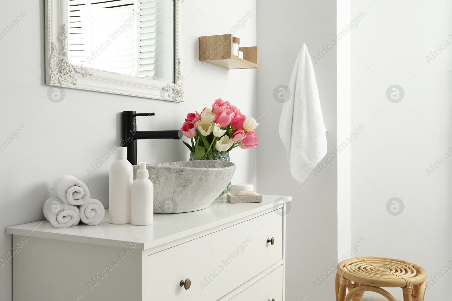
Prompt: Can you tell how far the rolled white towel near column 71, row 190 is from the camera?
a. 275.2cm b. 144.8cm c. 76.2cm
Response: b

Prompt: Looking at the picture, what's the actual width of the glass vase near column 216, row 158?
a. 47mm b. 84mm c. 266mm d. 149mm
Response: d

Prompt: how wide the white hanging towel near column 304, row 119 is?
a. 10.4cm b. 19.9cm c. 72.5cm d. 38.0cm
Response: b

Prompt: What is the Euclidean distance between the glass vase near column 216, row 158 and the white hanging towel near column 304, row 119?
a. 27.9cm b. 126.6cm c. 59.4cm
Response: c

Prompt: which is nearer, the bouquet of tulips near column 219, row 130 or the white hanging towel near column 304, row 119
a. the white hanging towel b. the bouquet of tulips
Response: b

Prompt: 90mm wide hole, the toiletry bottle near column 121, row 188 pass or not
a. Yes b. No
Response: a

